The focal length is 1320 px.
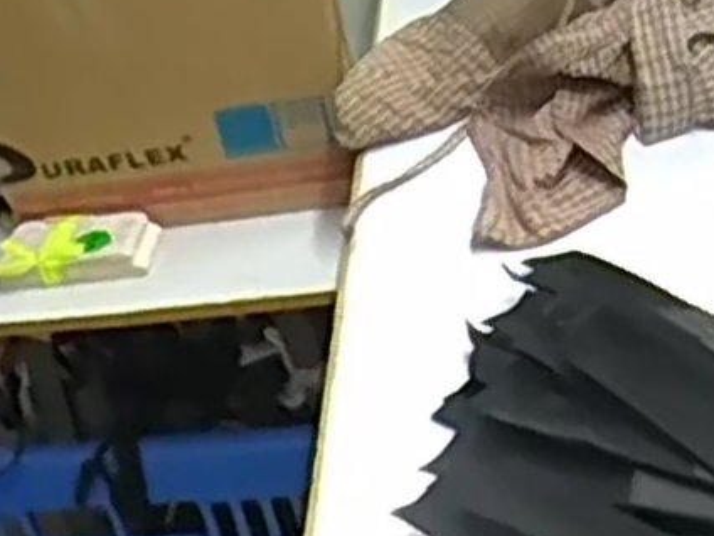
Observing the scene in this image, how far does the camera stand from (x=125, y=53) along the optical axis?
987 mm

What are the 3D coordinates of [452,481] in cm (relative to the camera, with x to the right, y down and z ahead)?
(4.6, 10.2, 64.9)

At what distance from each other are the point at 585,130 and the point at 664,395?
0.307 metres

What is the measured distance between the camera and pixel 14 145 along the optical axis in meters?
1.020

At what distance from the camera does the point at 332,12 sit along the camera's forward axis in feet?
3.084

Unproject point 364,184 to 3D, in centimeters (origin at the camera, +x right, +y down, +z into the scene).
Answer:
(0.5, -5.8, 92.0)

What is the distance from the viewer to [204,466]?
116.1cm

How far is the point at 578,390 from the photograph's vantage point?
658 millimetres

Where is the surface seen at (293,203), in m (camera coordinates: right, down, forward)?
(-0.049, -0.051, 1.029)

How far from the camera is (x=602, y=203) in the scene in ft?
2.788

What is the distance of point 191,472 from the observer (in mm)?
1166

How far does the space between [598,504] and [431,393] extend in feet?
0.448

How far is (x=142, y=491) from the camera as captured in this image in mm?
1177

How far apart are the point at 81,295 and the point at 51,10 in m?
0.213

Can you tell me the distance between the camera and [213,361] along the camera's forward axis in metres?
1.616

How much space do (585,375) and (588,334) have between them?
0.020 metres
